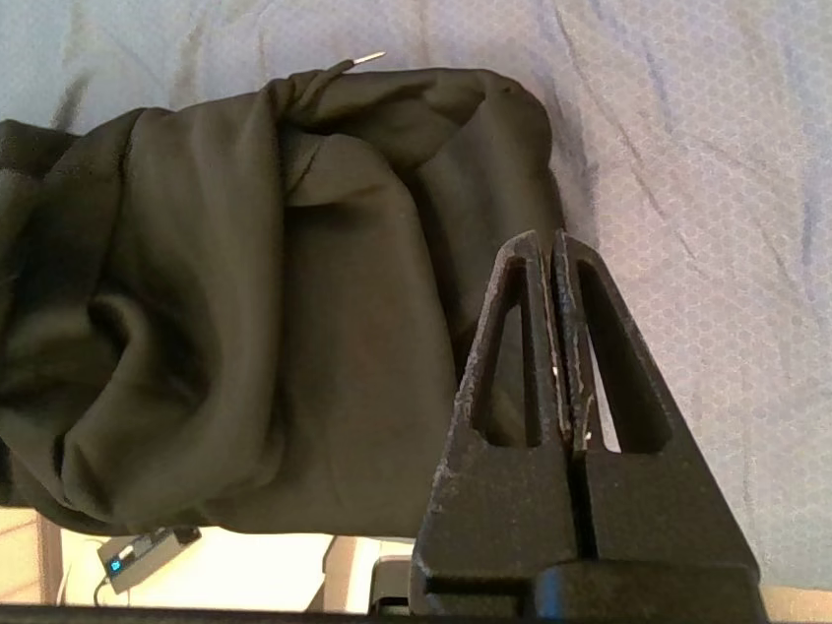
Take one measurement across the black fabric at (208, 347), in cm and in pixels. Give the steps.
True size ≈ 25.9 cm
Edges: (206, 524), (211, 103)
Apparent size = √((211 − 206)² + (524 − 103)²) = 421 px
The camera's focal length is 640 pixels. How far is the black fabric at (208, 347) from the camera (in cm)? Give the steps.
Distance from the camera = focal length × true size ÷ apparent size = 640 × 25.9 ÷ 421 = 39.4 cm
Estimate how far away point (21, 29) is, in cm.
51.2
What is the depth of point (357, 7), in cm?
41.0
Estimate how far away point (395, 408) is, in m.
0.355
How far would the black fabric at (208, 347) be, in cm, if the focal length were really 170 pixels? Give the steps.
Distance from the camera = focal length × true size ÷ apparent size = 170 × 25.9 ÷ 421 = 10.5 cm
